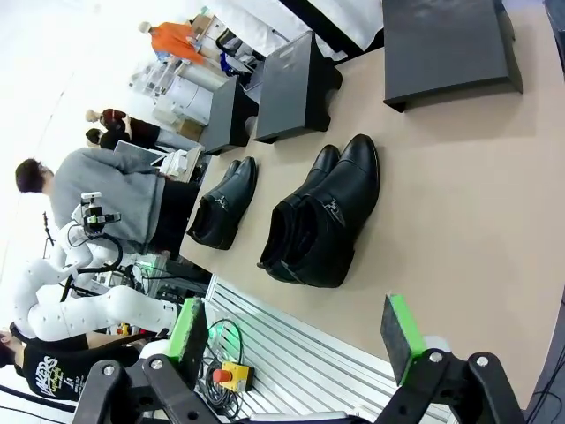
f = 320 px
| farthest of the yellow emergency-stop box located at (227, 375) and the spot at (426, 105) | The yellow emergency-stop box located at (227, 375). |
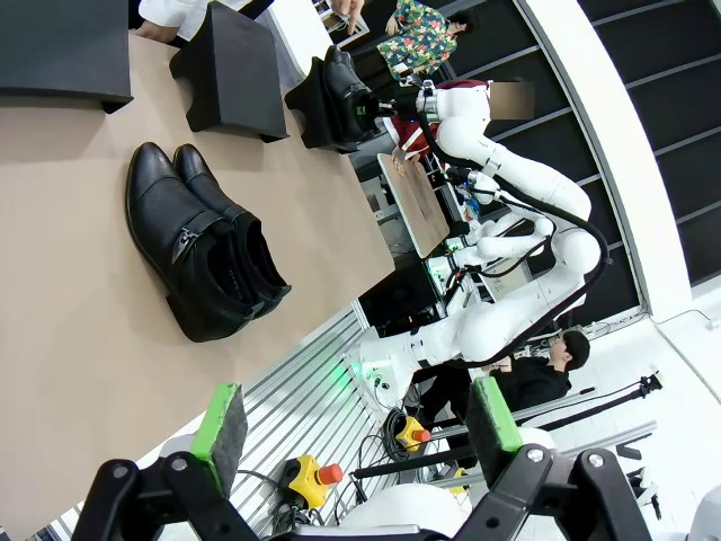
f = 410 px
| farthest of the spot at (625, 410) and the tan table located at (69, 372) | The spot at (625, 410). |
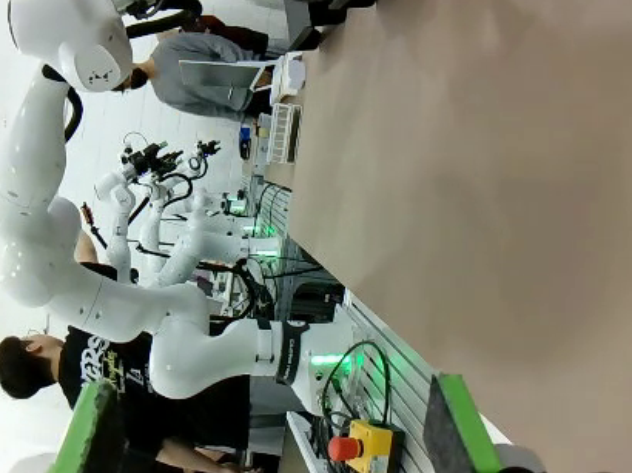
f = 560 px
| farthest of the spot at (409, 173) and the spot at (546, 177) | The spot at (409, 173). |
